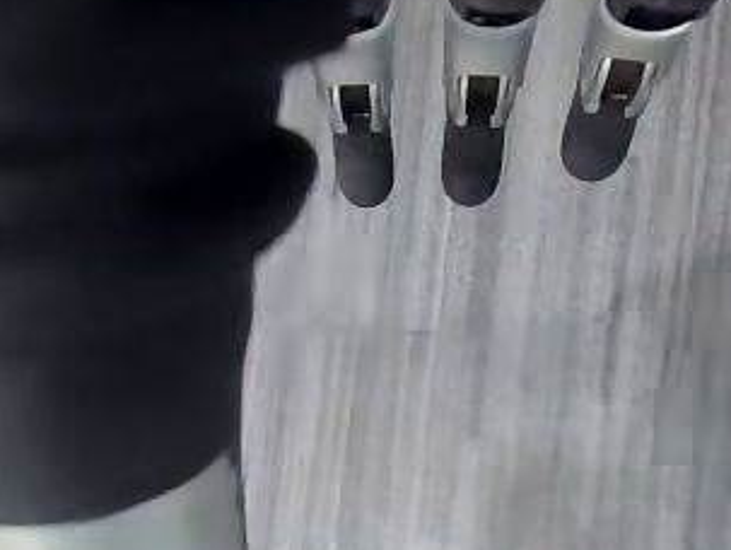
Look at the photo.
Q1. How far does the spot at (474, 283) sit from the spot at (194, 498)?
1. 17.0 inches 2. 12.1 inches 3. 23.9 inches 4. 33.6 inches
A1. 3

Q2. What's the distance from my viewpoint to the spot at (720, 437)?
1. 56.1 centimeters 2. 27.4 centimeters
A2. 1

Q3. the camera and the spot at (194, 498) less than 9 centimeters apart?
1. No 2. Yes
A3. 2

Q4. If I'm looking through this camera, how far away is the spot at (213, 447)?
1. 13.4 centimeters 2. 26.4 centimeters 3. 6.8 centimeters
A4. 3

